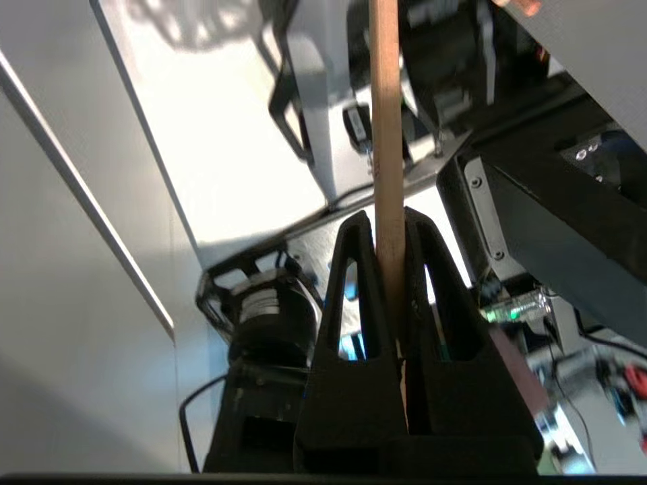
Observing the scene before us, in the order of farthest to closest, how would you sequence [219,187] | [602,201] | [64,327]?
[219,187] → [64,327] → [602,201]

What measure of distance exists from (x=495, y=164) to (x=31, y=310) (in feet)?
1.279

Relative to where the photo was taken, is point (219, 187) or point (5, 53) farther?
point (219, 187)

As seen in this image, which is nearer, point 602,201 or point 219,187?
point 602,201

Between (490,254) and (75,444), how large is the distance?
39.5 centimetres

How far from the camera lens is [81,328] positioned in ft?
1.388

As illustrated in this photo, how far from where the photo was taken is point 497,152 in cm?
37.5

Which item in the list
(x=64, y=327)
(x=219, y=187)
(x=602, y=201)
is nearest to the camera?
(x=602, y=201)

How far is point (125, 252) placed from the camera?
60.1cm

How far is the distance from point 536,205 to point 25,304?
0.392m

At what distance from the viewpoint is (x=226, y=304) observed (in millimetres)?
472

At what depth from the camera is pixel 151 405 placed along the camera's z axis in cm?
56.8

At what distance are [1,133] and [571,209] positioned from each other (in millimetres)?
439

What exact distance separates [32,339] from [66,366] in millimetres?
52

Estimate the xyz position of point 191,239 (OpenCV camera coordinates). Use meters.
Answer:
(-0.332, -0.007, 1.123)

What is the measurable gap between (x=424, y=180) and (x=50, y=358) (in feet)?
1.158

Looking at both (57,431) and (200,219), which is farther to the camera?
(200,219)

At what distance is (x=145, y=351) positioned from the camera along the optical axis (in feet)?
1.922

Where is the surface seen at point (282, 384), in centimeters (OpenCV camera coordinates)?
(-3.5, 12.0, 36.8)

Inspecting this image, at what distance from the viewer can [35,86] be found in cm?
43.9

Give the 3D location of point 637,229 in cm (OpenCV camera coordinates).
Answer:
(19.4, -0.8, 25.7)

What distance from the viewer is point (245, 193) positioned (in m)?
1.046

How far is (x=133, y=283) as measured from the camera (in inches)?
23.84
